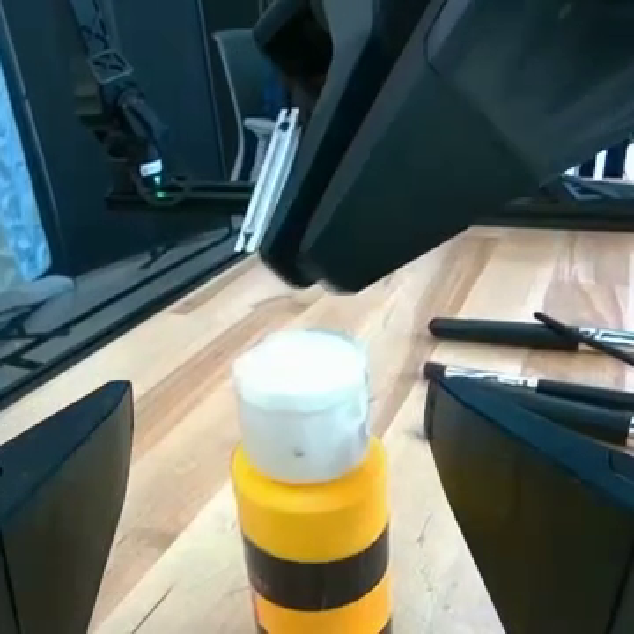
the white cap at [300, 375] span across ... 2.4 cm
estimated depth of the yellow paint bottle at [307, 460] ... 10.6 cm
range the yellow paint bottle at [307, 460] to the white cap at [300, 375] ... 1.6 cm
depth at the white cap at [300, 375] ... 10.6 cm
